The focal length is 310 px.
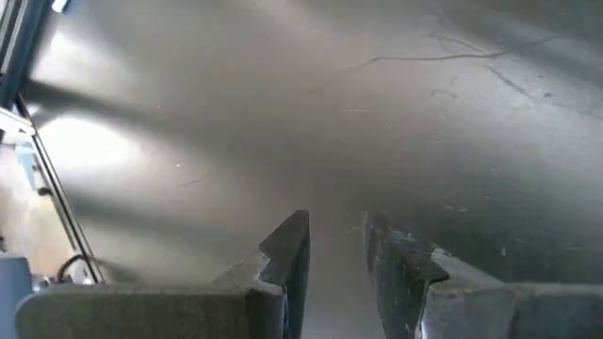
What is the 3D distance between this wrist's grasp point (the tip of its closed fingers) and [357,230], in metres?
0.057

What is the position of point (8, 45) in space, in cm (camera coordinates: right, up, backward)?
(-45.1, 19.1, -46.2)

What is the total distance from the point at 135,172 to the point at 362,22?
0.235 m

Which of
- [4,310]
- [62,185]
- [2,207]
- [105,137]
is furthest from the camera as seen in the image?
[2,207]

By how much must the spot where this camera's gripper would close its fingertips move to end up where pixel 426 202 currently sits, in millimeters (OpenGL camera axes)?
(46, 4, -35)

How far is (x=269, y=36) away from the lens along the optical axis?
0.205 meters

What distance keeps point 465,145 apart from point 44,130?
509 mm

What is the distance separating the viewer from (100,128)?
1.069 ft

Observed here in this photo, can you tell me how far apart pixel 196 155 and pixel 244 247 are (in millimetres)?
83

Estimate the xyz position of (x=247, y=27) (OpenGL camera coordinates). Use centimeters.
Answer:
(-4.1, 10.2, -21.8)

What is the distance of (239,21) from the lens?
0.222 m

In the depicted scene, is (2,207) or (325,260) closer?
(325,260)

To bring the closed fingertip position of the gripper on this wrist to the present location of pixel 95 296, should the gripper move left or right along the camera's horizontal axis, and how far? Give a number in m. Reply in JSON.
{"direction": "left", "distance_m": 0.036}

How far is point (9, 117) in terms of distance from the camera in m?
0.431

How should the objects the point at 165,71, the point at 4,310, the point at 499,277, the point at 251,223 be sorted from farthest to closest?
the point at 4,310 → the point at 165,71 → the point at 251,223 → the point at 499,277

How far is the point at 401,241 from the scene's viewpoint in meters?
0.079

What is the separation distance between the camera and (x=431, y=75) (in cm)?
14.8

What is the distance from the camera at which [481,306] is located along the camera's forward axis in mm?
44

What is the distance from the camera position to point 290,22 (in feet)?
0.646

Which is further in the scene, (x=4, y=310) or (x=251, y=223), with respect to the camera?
(x=4, y=310)

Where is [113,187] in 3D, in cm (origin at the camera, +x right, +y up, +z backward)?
(-19.0, -1.6, -30.2)

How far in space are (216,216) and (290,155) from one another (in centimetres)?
7.6

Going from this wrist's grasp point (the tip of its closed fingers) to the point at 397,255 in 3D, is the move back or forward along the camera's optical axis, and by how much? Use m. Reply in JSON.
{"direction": "back", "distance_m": 0.035}

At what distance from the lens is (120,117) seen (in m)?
0.304

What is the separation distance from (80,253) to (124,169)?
11.9 centimetres

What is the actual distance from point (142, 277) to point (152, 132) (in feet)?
0.416

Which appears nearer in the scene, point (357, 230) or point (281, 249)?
point (281, 249)
